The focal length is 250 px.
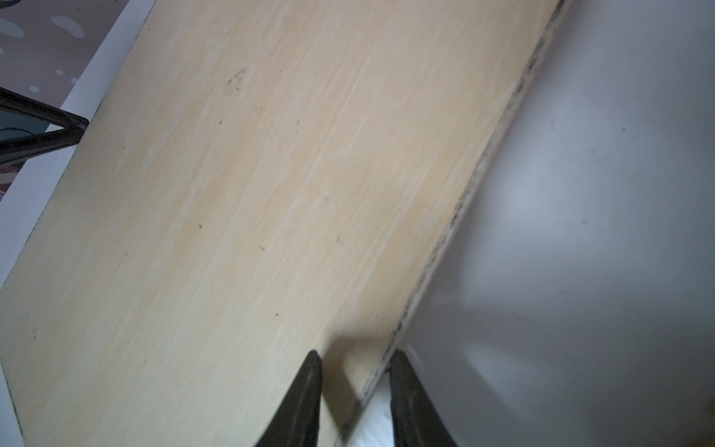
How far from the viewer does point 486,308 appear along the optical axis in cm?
10.0

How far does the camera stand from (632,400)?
0.081m

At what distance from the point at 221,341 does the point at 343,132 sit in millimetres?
105

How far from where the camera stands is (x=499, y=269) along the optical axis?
10.1 cm

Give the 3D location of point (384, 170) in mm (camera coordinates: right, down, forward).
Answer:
(12, -19, 99)

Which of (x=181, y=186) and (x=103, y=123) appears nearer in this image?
(x=181, y=186)

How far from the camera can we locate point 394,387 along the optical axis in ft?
0.269

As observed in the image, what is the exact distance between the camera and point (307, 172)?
11.4cm

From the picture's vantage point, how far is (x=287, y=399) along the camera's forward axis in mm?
70

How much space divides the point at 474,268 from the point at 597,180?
54mm

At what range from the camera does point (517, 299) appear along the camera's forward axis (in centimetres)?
9.7

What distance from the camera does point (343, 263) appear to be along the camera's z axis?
99mm

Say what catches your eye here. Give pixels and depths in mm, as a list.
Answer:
- boards (271, 194): 121 mm

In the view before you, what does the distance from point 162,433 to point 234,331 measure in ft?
0.204

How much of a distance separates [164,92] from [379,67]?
170 mm

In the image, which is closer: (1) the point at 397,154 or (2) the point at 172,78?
(1) the point at 397,154

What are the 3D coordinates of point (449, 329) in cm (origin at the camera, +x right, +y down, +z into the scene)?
(3.9, 4.2, 10.4)

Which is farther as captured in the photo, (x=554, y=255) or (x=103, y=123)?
(x=103, y=123)
